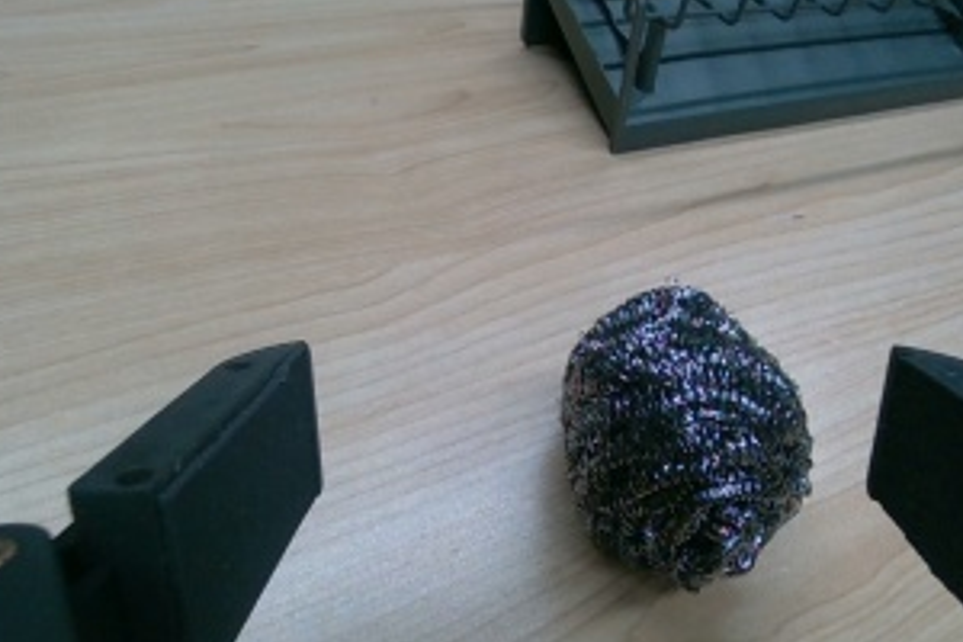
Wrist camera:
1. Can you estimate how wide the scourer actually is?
My estimate is 5.7 centimeters.
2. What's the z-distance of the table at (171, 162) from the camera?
I'd estimate 24.4 centimeters.
